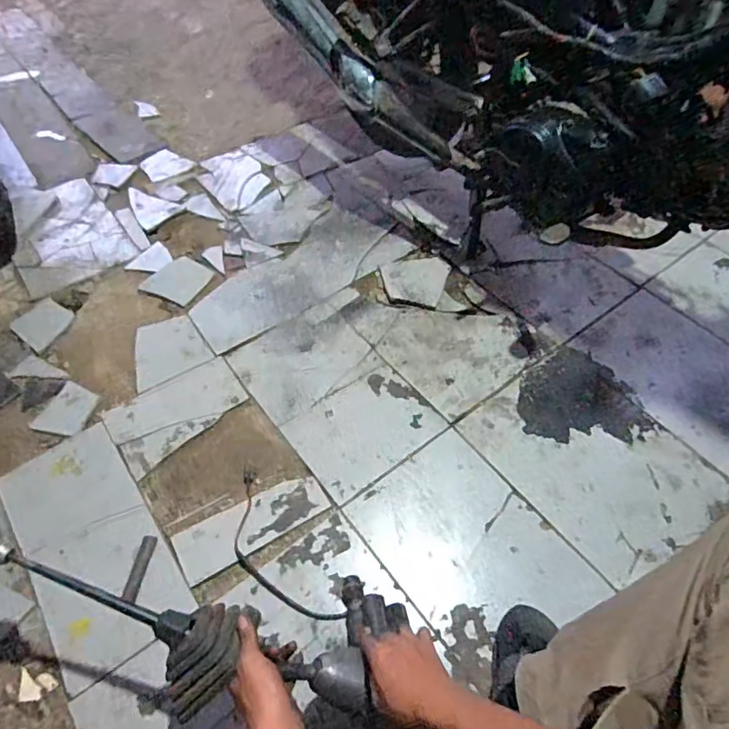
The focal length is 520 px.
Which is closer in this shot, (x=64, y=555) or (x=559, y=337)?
(x=64, y=555)

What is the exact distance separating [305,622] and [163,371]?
20.90 inches

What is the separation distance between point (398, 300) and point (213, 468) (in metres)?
0.497

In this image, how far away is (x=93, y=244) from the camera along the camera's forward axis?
1.185 m

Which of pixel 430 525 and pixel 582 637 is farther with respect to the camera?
pixel 430 525

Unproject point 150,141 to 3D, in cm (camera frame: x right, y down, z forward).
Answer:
(-58.1, -60.5, 141.7)

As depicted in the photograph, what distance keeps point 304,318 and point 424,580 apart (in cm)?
56.0

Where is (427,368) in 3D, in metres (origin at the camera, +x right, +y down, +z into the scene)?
(0.121, 0.007, 1.000)

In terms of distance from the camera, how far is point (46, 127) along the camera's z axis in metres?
1.427

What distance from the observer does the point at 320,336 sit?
1.055 m

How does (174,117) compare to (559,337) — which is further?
(174,117)

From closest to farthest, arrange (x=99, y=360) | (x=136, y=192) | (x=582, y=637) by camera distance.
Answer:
(x=582, y=637), (x=99, y=360), (x=136, y=192)

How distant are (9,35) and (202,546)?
1832mm

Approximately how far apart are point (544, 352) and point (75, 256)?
1.024 meters

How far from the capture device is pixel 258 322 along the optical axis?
1.075 m

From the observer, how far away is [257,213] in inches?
49.70

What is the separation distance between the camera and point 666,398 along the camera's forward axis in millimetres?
942

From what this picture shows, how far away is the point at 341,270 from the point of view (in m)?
1.152

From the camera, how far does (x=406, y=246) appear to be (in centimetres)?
119.2

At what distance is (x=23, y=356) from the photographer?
1.008m

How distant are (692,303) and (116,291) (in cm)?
120.6

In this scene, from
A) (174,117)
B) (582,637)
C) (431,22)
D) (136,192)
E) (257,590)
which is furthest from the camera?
(174,117)

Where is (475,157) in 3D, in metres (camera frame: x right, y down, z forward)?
(0.200, -0.374, 0.942)
